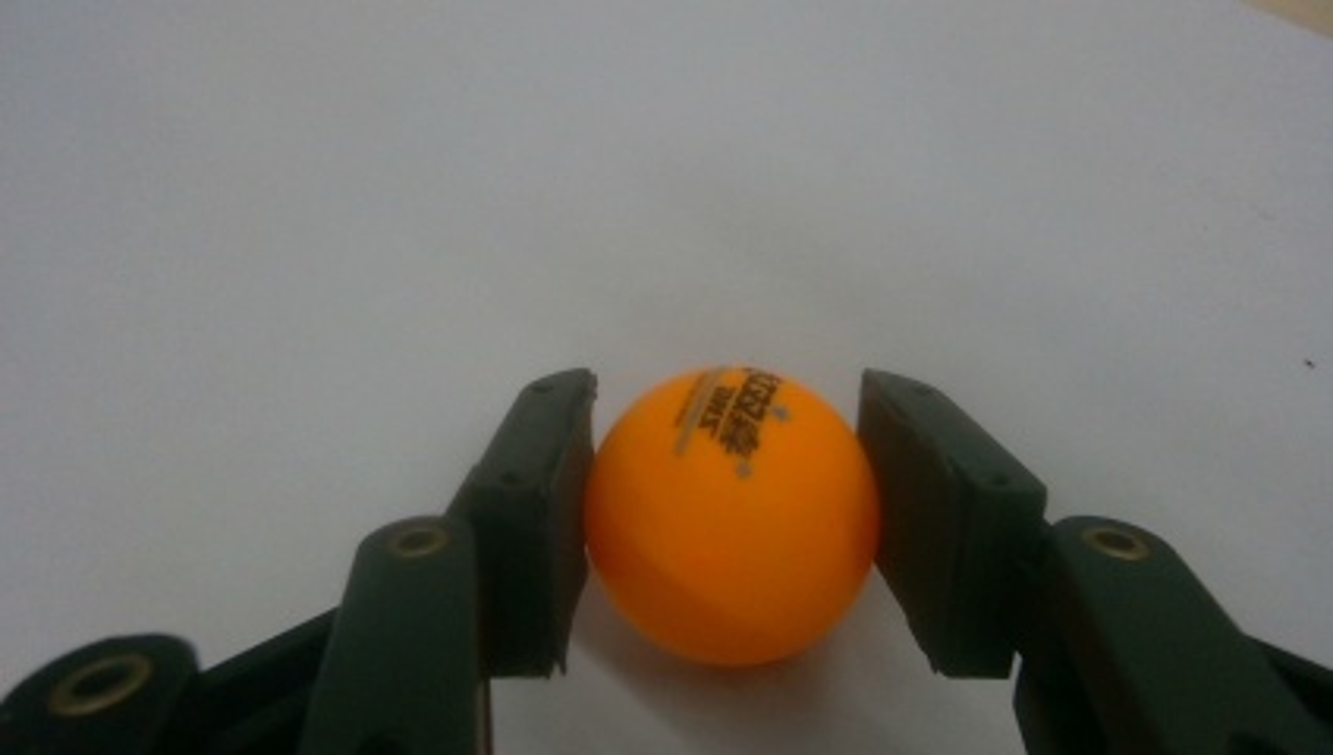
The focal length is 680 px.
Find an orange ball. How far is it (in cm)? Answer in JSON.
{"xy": [730, 520], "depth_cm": 6.8}
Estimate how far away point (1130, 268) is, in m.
0.147
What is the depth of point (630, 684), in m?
0.106
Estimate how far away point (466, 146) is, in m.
0.159
